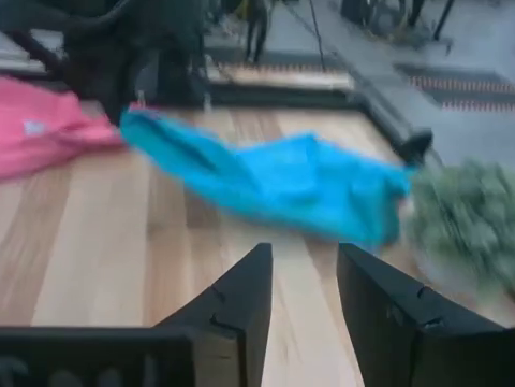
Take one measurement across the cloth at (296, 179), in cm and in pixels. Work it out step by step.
Real size: about 31.9 cm
Edge pixels: (123, 136), (397, 205)
Size in the image = sqrt((397 - 123)^2 + (205 - 136)^2) = 283 px
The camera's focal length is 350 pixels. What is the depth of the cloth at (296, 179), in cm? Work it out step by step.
Depth = focal length * real size / size in the image = 350 * 31.9 / 283 = 39.5 cm
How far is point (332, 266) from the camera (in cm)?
38.6
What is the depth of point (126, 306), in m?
0.309
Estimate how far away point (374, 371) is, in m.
0.077
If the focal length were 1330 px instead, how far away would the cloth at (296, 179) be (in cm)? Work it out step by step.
Depth = focal length * real size / size in the image = 1330 * 31.9 / 283 = 149.9 cm
